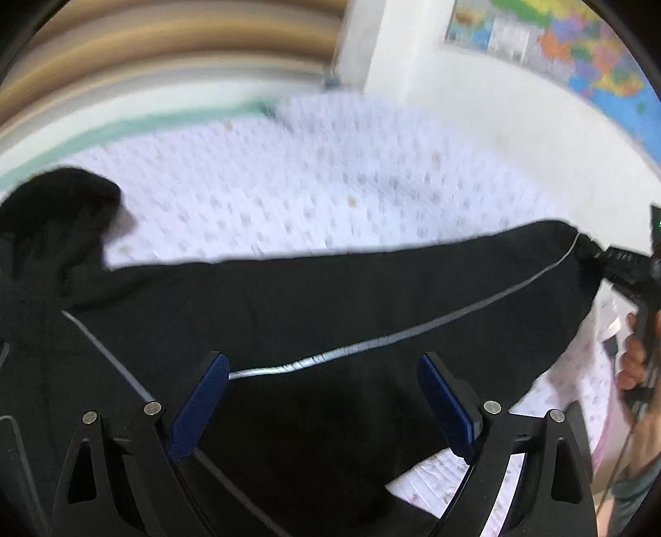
Input: Judge whether the bed @ (289, 198) lies more than 30 inches away from the camera. If something is missing from the image, reply "not visible".
Output: no
Input: What's the distance from my viewpoint to the point at (414, 117) (inches)?
Output: 20.0
